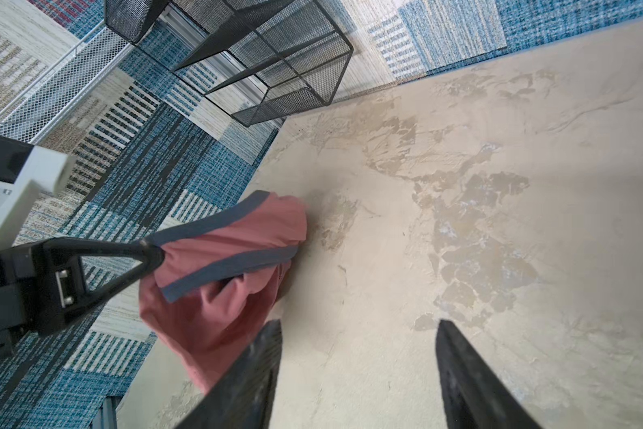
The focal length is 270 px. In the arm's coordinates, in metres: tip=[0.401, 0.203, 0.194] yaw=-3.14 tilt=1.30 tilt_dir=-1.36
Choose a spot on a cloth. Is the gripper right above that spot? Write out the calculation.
Cloth: at (207, 297)
Spot straight below the gripper: (503, 402)
Gap right in the picture ~ -0.255 m
Gap up in the picture ~ 0.097 m
Picture right, in the arm's axes = (cos(yaw), sin(yaw)) = (cos(-3.14), sin(-3.14)) = (-1.000, -0.002)
Picture up, in the arm's axes = (-sin(yaw), cos(yaw)) = (0.002, -1.000)
Move = gap right * picture right + gap up * picture up = -0.255 * (-1.000, -0.002) + 0.097 * (0.002, -1.000) = (0.255, -0.096) m
Goal = tip + move = (0.401, 0.203) + (0.255, -0.096) = (0.656, 0.107) m
Length of the move = sqrt(0.255**2 + (-0.096)**2) = 0.272 m
Lined up (within 0.02 m)? 0.272 >= 0.02, so no
